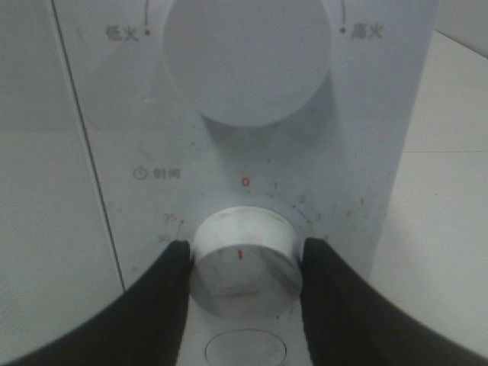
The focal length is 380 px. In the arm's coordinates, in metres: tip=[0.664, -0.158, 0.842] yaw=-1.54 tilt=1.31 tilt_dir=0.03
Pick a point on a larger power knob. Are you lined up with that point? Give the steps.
Larger power knob: at (248, 57)
Where the gripper would land, going straight down: (243, 266)
Gap right in the picture ≈ -0.001 m
Gap up in the picture ≈ 0.003 m
Picture right, in the arm's axes = (cos(yaw), sin(yaw)) = (cos(-1.54), sin(-1.54)) = (0.031, -1.000)
Picture up, in the arm's axes = (-sin(yaw), cos(yaw)) = (1.000, 0.031)
Move = gap right × picture right + gap up × picture up = -0.001 × (0.031, -1.000) + 0.003 × (1.000, 0.031) = (0.003, 0.001) m
Target = tip + move = (0.664, -0.158) + (0.003, 0.001) = (0.667, -0.157) m
Distance to move = √(0.003² + 0.001²) = 0.003 m
Lined up (within 0.02 m)? 0.003 < 0.02, so yes
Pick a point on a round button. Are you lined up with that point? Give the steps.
Round button: at (245, 351)
Where the gripper would land, going straight down: (243, 266)
Gap right in the picture ≈ 0.004 m
Gap up in the picture ≈ 0.010 m, after correcting for the viewing angle (in raw pixels, the point is below the landing spot)
Picture right, in the arm's axes = (cos(yaw), sin(yaw)) = (cos(-1.54), sin(-1.54)) = (0.031, -1.000)
Picture up, in the arm's axes = (-sin(yaw), cos(yaw)) = (1.000, 0.031)
Move = gap right × picture right + gap up × picture up = 0.004 × (0.031, -1.000) + 0.010 × (1.000, 0.031) = (0.010, -0.004) m
Target = tip + move = (0.664, -0.158) + (0.010, -0.004) = (0.674, -0.162) m
Distance to move = √(0.010² + (-0.004)²) = 0.011 m
Lined up (within 0.02 m)? 0.011 < 0.02, so yes
